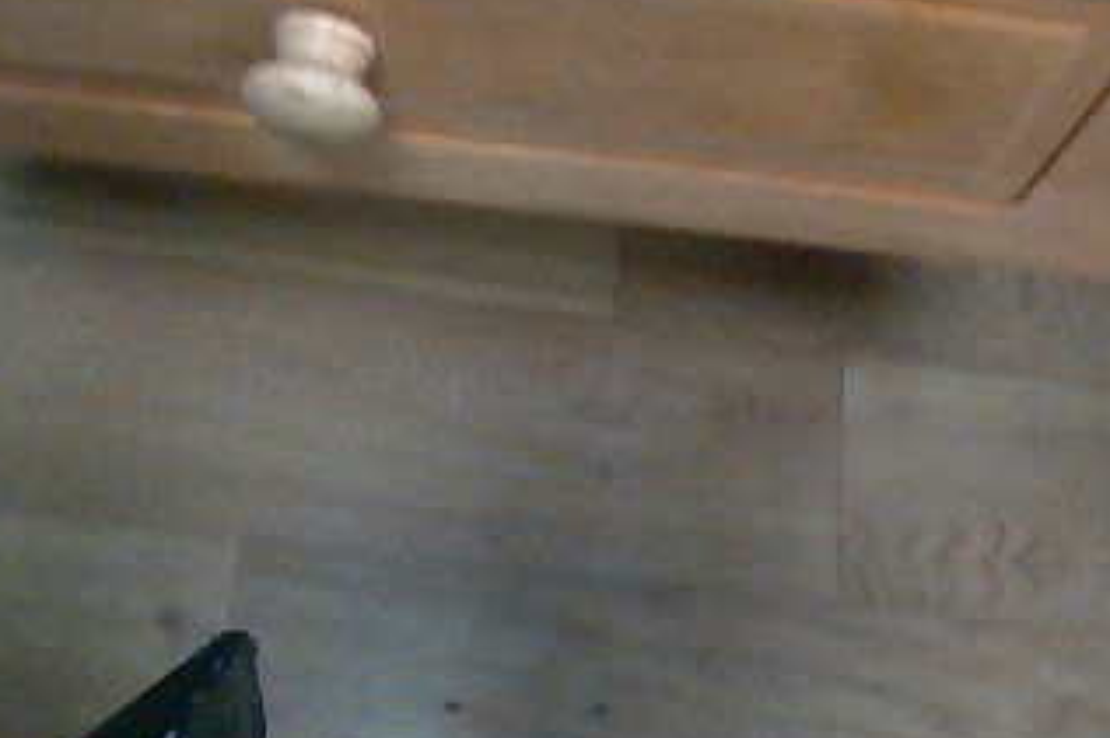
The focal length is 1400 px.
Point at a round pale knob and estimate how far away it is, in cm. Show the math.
Location: (313, 96)
Edge pixels: (294, 139), (352, 23)
Size in pixels = √((352 − 294)² + (139 − 23)²) = 130 px
Physical size ≈ 2.3 cm
Depth = focal length × physical size / size in pixels = 1400 × 2.3 / 130 = 24.8 cm
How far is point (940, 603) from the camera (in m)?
0.579
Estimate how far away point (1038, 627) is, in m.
0.582
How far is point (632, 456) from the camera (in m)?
0.578
